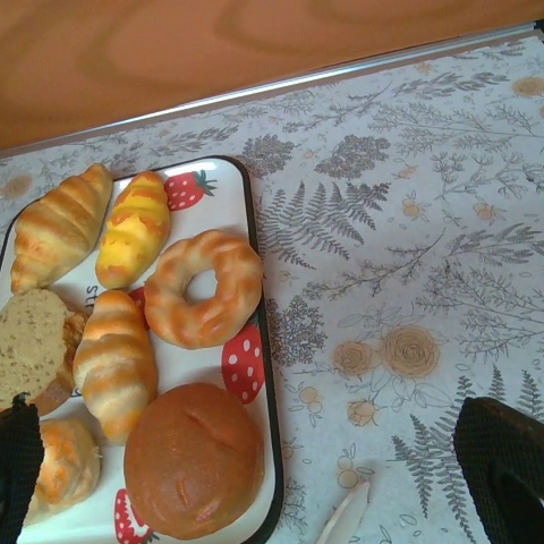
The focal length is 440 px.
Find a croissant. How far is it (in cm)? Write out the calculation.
Pixel: (59, 227)
Endpoints: (12, 264), (110, 194)
Apparent size = sqrt((110 - 12)^2 + (264 - 194)^2) = 120 px
Physical size: about 11.6 cm
Distance = focal length * physical size / apparent size = 440 * 11.6 / 120 = 42.5 cm
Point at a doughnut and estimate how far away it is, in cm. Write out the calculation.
Pixel: (212, 322)
Endpoints: (174, 344), (232, 235)
Apparent size = sqrt((232 - 174)^2 + (344 - 235)^2) = 123 px
Physical size: about 9.9 cm
Distance = focal length * physical size / apparent size = 440 * 9.9 / 123 = 35.4 cm
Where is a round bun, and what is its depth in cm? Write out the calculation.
Pixel: (195, 448)
Endpoints: (140, 515), (245, 410)
Apparent size = sqrt((245 - 140)^2 + (515 - 410)^2) = 148 px
Physical size: about 8.9 cm
Distance = focal length * physical size / apparent size = 440 * 8.9 / 148 = 26.5 cm
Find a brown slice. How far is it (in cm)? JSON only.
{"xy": [33, 339], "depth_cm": 37.3}
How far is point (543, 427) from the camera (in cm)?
7.6
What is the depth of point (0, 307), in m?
0.415
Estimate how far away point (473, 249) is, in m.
0.347
